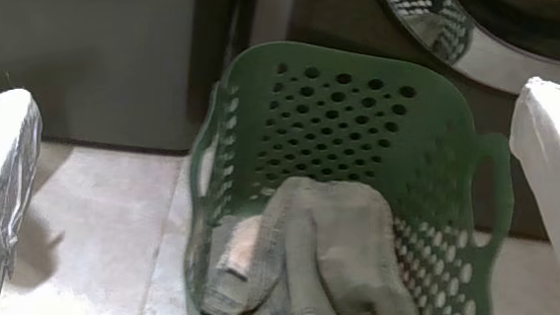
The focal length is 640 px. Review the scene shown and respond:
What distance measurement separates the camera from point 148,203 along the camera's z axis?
96.8cm

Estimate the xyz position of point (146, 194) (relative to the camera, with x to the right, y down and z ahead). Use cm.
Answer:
(-20.5, 5.6, 97.8)

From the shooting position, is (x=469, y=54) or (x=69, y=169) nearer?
(x=469, y=54)

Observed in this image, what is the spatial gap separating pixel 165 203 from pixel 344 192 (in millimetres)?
290

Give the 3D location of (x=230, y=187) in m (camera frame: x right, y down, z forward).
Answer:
(-0.068, 0.039, 0.874)

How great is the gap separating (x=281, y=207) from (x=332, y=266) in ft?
0.306

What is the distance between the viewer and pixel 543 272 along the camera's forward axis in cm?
102.9

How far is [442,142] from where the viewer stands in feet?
2.607

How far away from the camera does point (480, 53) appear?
0.758 metres

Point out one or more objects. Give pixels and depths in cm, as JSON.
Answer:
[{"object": "green laundry basket", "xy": [347, 234], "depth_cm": 79.6}]

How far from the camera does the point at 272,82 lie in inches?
31.93

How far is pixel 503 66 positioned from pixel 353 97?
180 millimetres

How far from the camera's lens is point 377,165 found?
90.3cm

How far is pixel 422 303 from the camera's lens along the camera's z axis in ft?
2.519

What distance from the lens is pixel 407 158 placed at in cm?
86.4

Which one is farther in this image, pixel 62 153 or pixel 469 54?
pixel 62 153

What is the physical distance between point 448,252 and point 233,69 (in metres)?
0.314
